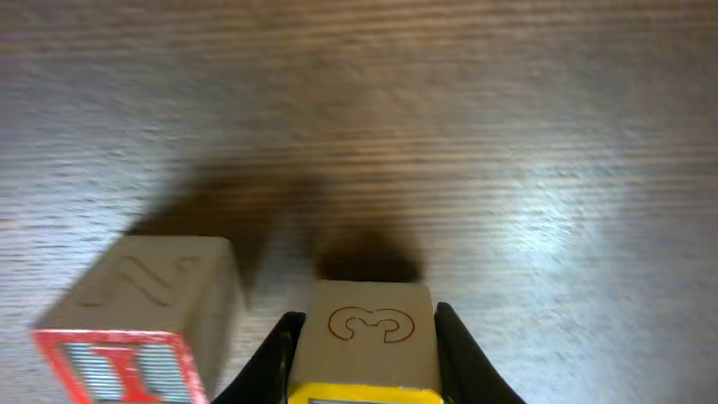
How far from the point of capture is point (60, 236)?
0.09 meters

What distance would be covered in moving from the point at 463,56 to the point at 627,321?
0.09m

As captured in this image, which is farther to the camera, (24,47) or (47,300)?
(47,300)

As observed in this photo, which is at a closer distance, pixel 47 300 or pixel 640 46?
pixel 640 46

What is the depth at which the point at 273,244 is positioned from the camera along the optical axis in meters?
0.09

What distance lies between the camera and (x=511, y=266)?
0.10 meters

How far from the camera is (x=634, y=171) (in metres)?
0.08

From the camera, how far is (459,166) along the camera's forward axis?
83 mm

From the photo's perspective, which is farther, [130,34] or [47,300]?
[47,300]

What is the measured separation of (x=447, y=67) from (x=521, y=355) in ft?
0.30

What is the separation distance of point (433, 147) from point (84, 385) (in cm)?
8.6

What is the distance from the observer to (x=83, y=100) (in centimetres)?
7.7

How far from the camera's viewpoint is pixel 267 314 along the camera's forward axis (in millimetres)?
107

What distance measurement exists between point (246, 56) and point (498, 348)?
10.7 cm

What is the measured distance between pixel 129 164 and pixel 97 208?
0.056ft

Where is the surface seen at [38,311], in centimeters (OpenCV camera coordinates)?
(-9.6, 3.3, 10.8)

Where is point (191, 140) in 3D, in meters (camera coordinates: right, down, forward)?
(-0.037, -0.014, 0.081)

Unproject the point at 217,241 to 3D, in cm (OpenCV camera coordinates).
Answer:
(-3.5, 1.0, 9.0)

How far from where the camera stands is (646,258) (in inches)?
3.73

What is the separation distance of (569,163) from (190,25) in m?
0.08

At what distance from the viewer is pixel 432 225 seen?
90 mm
